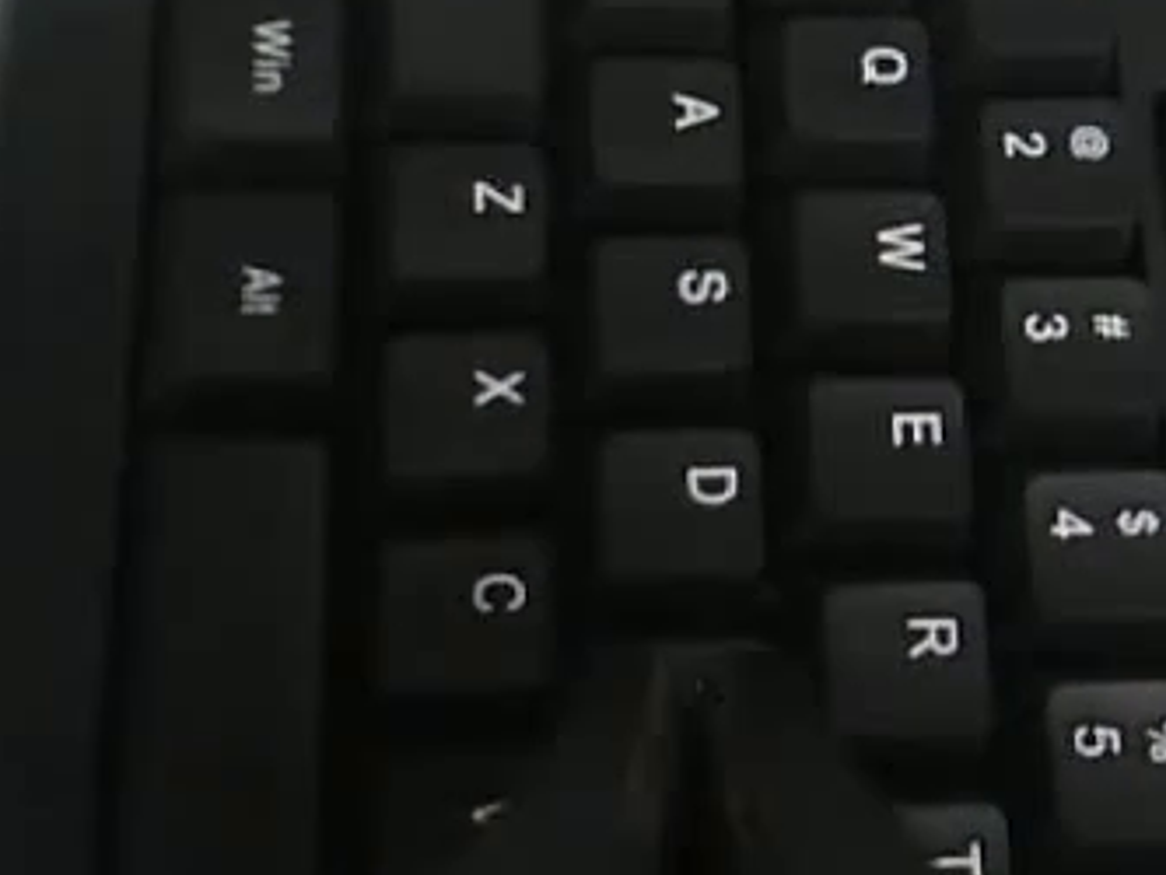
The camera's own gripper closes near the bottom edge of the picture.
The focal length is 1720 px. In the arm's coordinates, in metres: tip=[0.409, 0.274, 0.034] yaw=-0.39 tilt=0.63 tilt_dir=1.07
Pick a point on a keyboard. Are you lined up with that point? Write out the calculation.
Keyboard: at (495, 141)
Where the gripper would land if lowered straight down: (654, 867)
Error right in the image: about -0.015 m
Error up in the image: about 0.066 m
Image right, in the arm's axes = (cos(yaw), sin(yaw)) = (cos(-0.39), sin(-0.39)) = (0.925, -0.380)
Image up, in the arm's axes = (-sin(yaw), cos(yaw)) = (0.380, 0.925)
Move = error right * image right + error up * image up = -0.015 * (0.925, -0.380) + 0.066 * (0.380, 0.925) = (0.011, 0.067) m
Goal = tip + move = (0.409, 0.274) + (0.011, 0.067) = (0.420, 0.341) m
Distance to move = sqrt(0.011^2 + 0.067^2) = 0.068 m
Lined up (within 0.02 m)? 0.068 >= 0.02, so no
